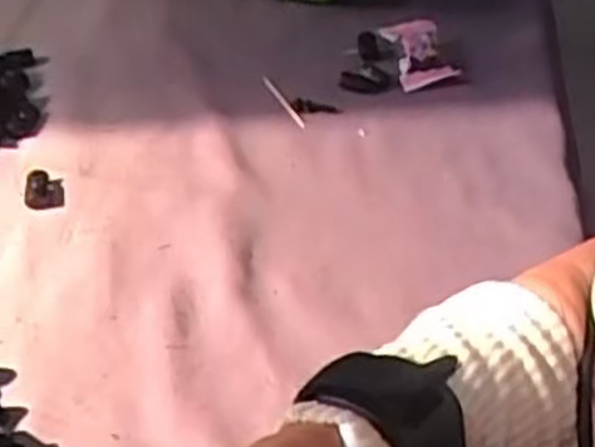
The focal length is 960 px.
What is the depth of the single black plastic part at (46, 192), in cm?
57.1
